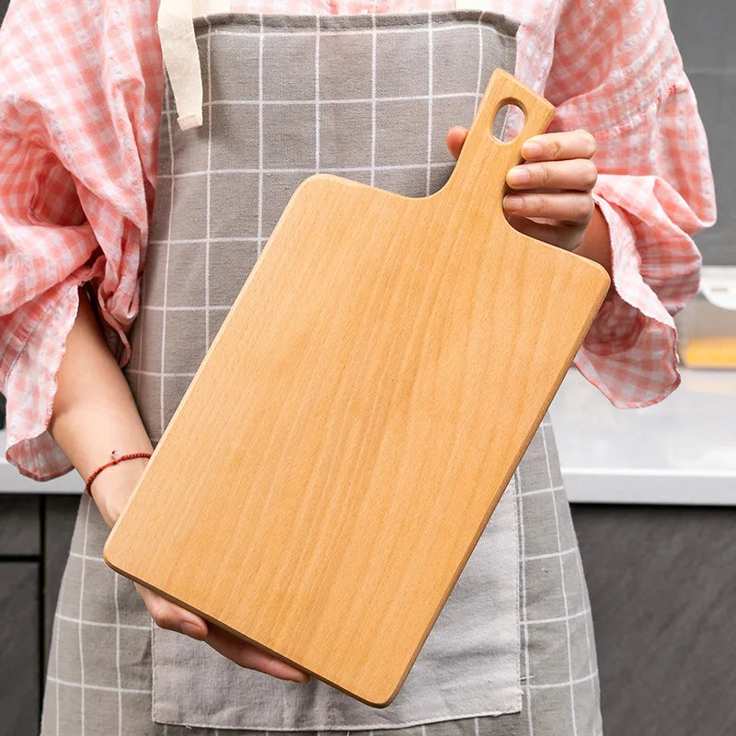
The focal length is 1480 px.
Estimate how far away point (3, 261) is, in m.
1.00
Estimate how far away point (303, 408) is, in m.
0.89
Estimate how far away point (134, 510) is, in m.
0.87
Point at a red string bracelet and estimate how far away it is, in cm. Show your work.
Position in the image: (111, 463)
Edge pixels: (85, 484), (150, 453)
Size in pixels = √((150 − 85)² + (484 − 453)²) = 72 px
Actual size ≈ 4.8 cm
Depth = focal length × actual size / size in pixels = 1480 × 4.8 / 72 = 98.7 cm
